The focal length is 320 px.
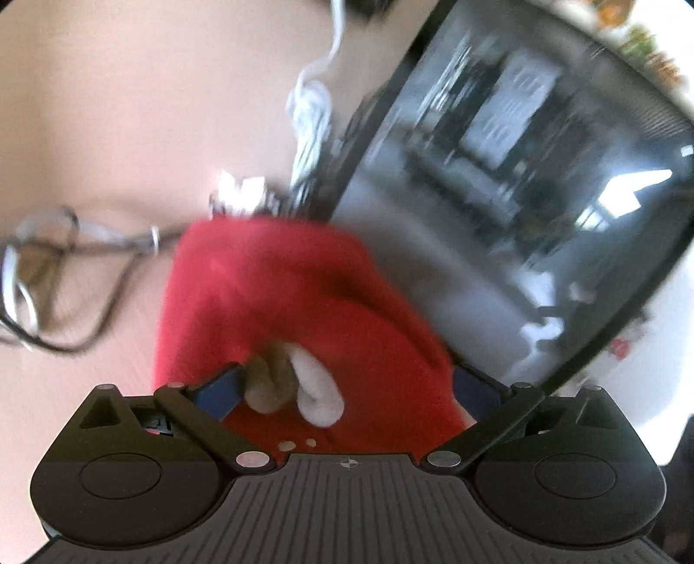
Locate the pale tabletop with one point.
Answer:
[109,130]

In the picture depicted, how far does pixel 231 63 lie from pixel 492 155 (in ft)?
0.809

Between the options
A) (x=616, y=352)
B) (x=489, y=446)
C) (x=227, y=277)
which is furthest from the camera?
(x=616, y=352)

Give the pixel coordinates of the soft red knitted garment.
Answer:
(278, 304)

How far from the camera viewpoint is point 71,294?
0.192 meters

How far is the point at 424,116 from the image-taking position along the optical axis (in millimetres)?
291

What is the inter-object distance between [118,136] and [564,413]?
1.006ft

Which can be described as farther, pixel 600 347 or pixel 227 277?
pixel 600 347

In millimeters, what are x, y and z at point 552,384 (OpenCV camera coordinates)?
(204, 96, 285)

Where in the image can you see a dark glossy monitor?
[521,152]

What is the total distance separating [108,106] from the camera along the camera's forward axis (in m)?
0.163

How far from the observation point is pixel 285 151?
0.347 meters

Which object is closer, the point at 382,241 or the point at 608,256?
the point at 608,256

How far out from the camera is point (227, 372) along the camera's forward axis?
0.117 meters

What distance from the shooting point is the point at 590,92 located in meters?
0.198

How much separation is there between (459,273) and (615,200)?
0.175 meters

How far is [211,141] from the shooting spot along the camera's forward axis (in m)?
0.266

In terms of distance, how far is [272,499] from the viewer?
50 mm

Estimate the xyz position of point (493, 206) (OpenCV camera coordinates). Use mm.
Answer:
(133, -78, 286)

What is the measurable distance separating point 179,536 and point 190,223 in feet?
1.067
